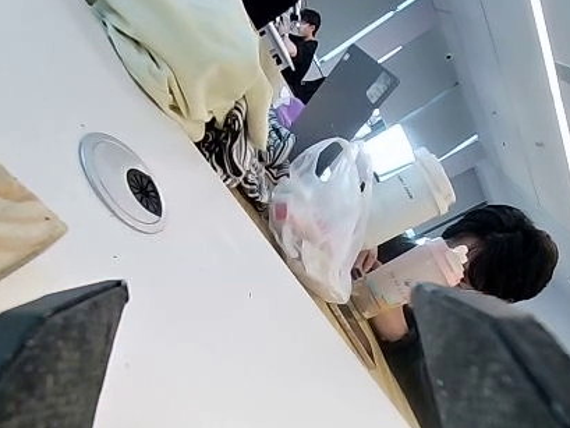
Q1. Report the depth value at the surface at (435, 332). Report lengths in meters.
A1. roughly 0.088 meters

Q2. what depth is the surface at (473, 314) at
Report lengths in meters.
A2. roughly 0.074 meters

Q3. How far do you reckon the surface at (99, 287) is from the surface at (353, 167) (meters)?
A3. roughly 0.465 meters

Q4. I'd like the distance from the camera to the surface at (55, 229). Report lengths in meters.
A4. roughly 0.140 meters

Q5. Am I right that the surface at (81, 134) is closer to the camera than the surface at (353, 167), or not? Write 1 for yes and 0 for no.
A5. 1

